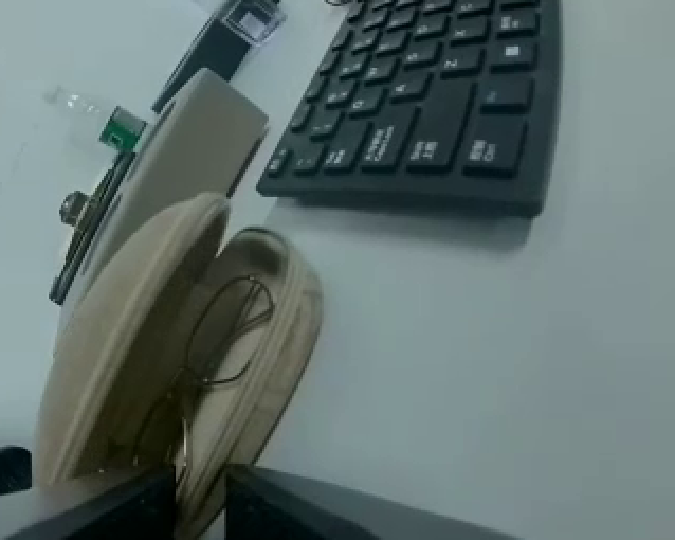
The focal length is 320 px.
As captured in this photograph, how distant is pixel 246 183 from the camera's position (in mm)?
226

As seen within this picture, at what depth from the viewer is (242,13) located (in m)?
0.35

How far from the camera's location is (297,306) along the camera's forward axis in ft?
0.41

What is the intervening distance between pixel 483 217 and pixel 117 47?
0.62 m

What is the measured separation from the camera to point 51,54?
0.34 m

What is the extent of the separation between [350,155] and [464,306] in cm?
6.8

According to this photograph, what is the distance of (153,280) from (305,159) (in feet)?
0.28

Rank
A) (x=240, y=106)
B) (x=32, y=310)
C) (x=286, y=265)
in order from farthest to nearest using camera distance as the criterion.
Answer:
(x=32, y=310) → (x=240, y=106) → (x=286, y=265)

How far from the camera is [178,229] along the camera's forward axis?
0.328ft

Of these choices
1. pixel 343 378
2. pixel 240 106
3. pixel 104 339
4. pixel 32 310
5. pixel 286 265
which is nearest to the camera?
pixel 104 339

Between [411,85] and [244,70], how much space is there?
35.7cm

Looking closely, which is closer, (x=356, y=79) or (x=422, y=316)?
(x=422, y=316)

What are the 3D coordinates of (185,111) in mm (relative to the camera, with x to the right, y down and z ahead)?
(-95, -112, 193)

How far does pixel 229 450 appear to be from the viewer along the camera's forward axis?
10.3 centimetres

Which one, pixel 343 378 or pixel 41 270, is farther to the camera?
pixel 41 270

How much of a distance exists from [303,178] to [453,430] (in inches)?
4.40

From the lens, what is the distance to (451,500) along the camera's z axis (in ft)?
0.24

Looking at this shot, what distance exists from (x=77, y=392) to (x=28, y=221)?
0.51m

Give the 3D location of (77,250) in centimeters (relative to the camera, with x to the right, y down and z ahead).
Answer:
(-37.8, -4.0, 37.2)

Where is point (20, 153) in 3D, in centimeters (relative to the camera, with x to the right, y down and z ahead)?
(-47.4, -21.2, 33.2)

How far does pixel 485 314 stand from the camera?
0.09 metres

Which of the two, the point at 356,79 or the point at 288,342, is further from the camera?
the point at 356,79

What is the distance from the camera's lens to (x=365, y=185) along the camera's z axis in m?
0.12
